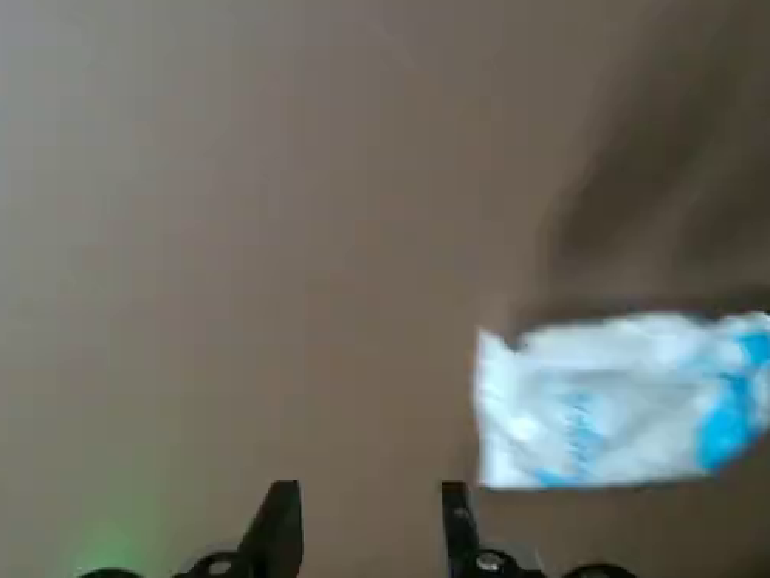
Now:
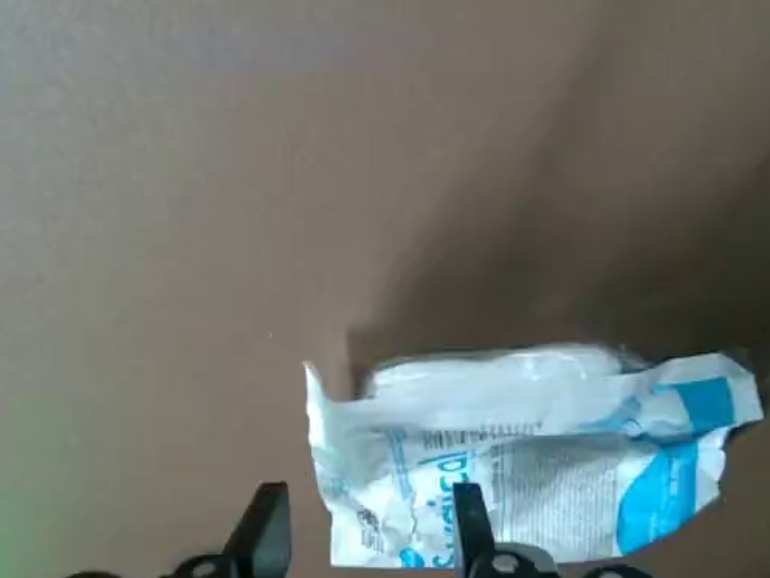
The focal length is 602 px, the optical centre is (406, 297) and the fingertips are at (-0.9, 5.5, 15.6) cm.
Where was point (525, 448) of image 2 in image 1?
[631, 386]
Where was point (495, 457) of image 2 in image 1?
[609, 389]
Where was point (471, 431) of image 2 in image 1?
[594, 376]
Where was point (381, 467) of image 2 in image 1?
[527, 400]
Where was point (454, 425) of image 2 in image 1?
[582, 372]
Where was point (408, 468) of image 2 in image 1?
[548, 406]
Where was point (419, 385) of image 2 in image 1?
[557, 344]
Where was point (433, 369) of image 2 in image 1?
[567, 332]
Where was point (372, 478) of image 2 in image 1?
[520, 408]
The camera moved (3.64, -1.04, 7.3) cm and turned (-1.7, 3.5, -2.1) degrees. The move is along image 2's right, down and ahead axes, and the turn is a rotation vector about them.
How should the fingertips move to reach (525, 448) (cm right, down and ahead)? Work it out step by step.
Match in image 1: (631, 386)
Lens distortion: small
Corrected for the turn = (631, 386) rotated by (1.7, -3.5, 2.1) degrees = (586, 374)
Shift in y = 374 - 448 = -74 px
Pixels from centre = 374 - 297 = 77 px
Depth = (focal length * move down - pixels from centre * move ahead) / shift = (602 * (-1.04) - 77 * 7.3) / (-74) = (-626.08 - 562.1) / (-74) = -1188.18 / (-74) = 16.1 cm
Right of the camera = (x - centre x) * depth / focal length = (525 - 406) * 16.1 / 602 = 3.2 cm
Down from the camera = (y - centre y) * depth / focal length = (448 - 297) * 16.1 / 602 = 4.0 cm
Offset = (right, down, depth) - fingertips = (3.2, 4.0, 16.1) - (-0.9, 5.5, 15.6) = (4.1, -1.5, 0.5) cm
Between the fingers? maybe
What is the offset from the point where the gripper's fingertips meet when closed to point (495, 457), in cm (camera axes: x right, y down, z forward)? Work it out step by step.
Match in image 1: (609, 389)
Lens distortion: small
Corrected for the turn = (609, 389) rotated by (1.7, -3.5, 2.1) degrees = (565, 376)
Shift in y = 376 - 457 = -81 px
Pixels from centre = 376 - 297 = 79 px
Depth = (focal length * move down - pixels from centre * move ahead) / shift = (602 * (-1.04) - 79 * 7.3) / (-81) = (-626.08 - 576.7) / (-81) = -1202.78 / (-81) = 14.8 cm
Right of the camera = (x - centre x) * depth / focal length = (495 - 406) * 14.8 / 602 = 2.2 cm
Down from the camera = (y - centre y) * depth / focal length = (457 - 297) * 14.8 / 602 = 3.9 cm
Offset = (right, down, depth) - fingertips = (2.2, 3.9, 14.8) - (-0.9, 5.5, 15.6) = (3.1, -1.6, -0.8) cm
Between the fingers? maybe
